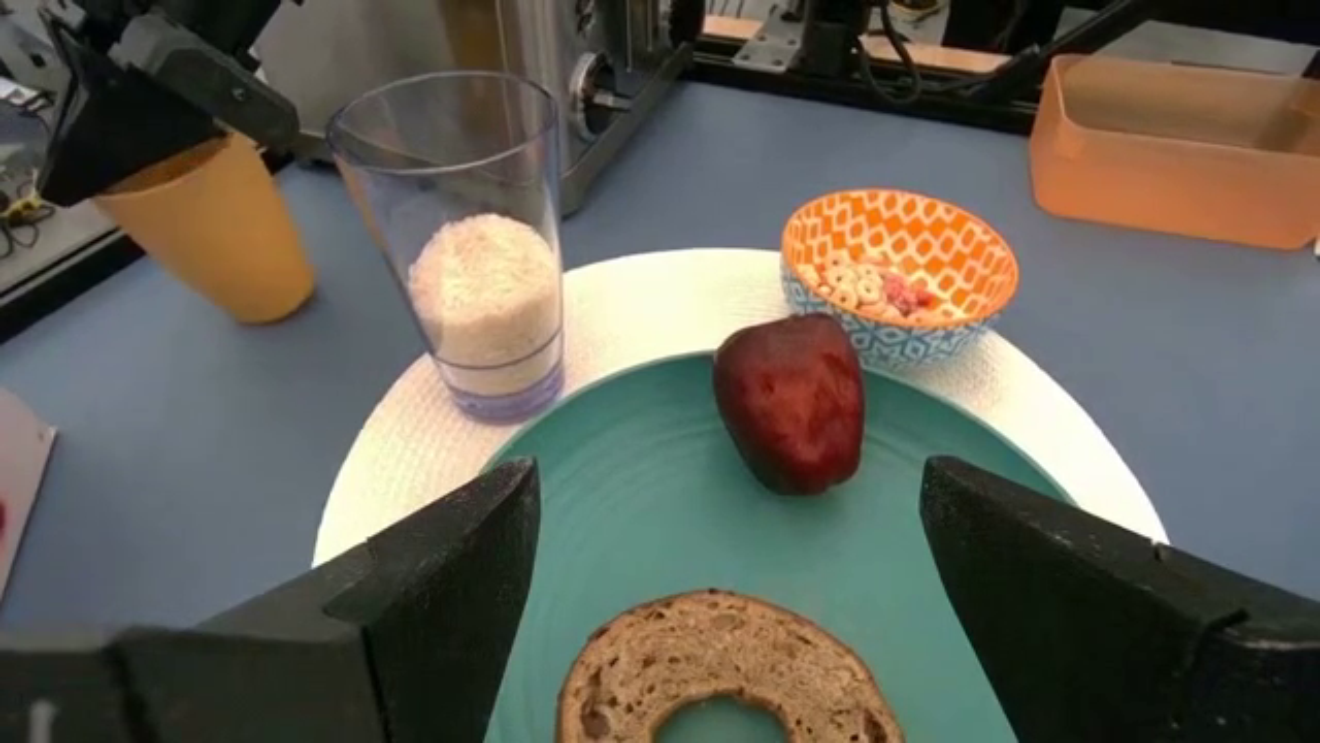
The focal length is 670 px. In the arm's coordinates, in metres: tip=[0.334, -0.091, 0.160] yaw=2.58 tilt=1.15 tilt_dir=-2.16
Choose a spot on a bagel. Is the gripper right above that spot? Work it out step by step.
Bagel: pixel (720, 671)
Spot straight below the gripper: below the picture
Error right in the picture ≈ 0.015 m
Error up in the picture ≈ 0.027 m
Picture right, in the arm's axes = (cos(yaw), sin(yaw)) = (cos(2.58), sin(2.58)) = (-0.846, 0.533)
Picture up, in the arm's axes = (-sin(yaw), cos(yaw)) = (-0.533, -0.846)
Move = error right × picture right + error up × picture up = 0.015 × (-0.846, 0.533) + 0.027 × (-0.533, -0.846) = (-0.027, -0.015) m
Target = tip + move = (0.334, -0.091) + (-0.027, -0.015) = (0.307, -0.106) m
Distance to move = √((-0.027)² + (-0.015)²) = 0.031 m
Lined up (within 0.02 m)? 0.031 ≥ 0.02, so no
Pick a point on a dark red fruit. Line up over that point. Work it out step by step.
Dark red fruit: pixel (795, 403)
Spot straight below the gripper: below the picture
Error right in the picture ≈ 0.045 m
Error up in the picture ≈ 0.116 m
Picture right, in the arm's axes = (cos(yaw), sin(yaw)) = (cos(2.58), sin(2.58)) = (-0.846, 0.533)
Picture up, in the arm's axes = (-sin(yaw), cos(yaw)) = (-0.533, -0.846)
Move = error right × picture right + error up × picture up = 0.045 × (-0.846, 0.533) + 0.116 × (-0.533, -0.846) = (-0.100, -0.074) m
Target = tip + move = (0.334, -0.091) + (-0.100, -0.074) = (0.234, -0.165) m
Distance to move = √((-0.100)² + (-0.074)²) = 0.124 m
Lined up already (within 0.02 m)? 0.124 ≥ 0.02, so no
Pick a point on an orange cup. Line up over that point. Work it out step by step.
Orange cup: pixel (207, 228)
Spot straight below the gripper: below the picture
Error right in the picture ≈ -0.228 m
Error up in the picture ≈ 0.217 m
Picture right, in the arm's axes = (cos(yaw), sin(yaw)) = (cos(2.58), sin(2.58)) = (-0.846, 0.533)
Picture up, in the arm's axes = (-sin(yaw), cos(yaw)) = (-0.533, -0.846)
Move = error right × picture right + error up × picture up = -0.228 × (-0.846, 0.533) + 0.217 × (-0.533, -0.846) = (0.077, -0.305) m
Target = tip + move = (0.334, -0.091) + (0.077, -0.305) = (0.411, -0.396) m
Distance to move = √(0.077² + (-0.305)²) = 0.315 m
Lined up already (within 0.02 m)? 0.315 ≥ 0.02, so no
